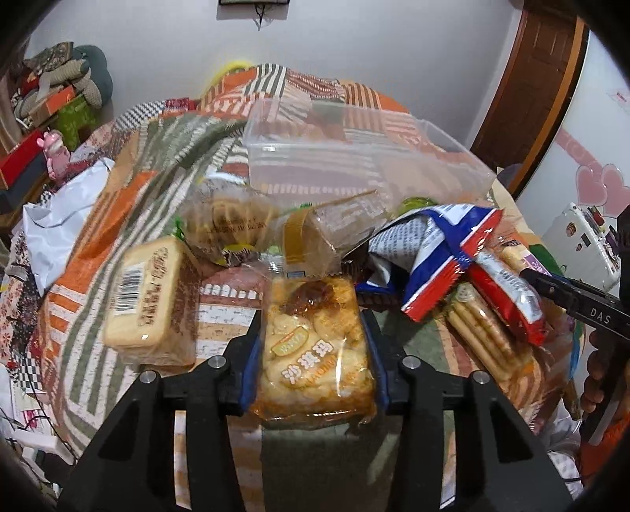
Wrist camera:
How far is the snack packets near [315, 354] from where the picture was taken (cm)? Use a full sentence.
The camera's distance to the snack packets near [315, 354] comes out to 8.6cm.
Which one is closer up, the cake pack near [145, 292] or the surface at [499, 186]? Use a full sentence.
Depth-wise, of the cake pack near [145, 292] and the surface at [499, 186], the nearer is the cake pack near [145, 292].
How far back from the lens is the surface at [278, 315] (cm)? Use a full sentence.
Relative to the camera, the surface at [278, 315] sits at a depth of 10.1cm.
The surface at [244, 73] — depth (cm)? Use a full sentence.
Measured from the camera, the surface at [244, 73] is 61.0cm away.
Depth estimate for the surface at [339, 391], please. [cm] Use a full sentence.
The image puts the surface at [339, 391] at a depth of 7.6cm.
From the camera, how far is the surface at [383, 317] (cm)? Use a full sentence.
Seen from the camera, the surface at [383, 317] lies at a depth of 15.1cm.
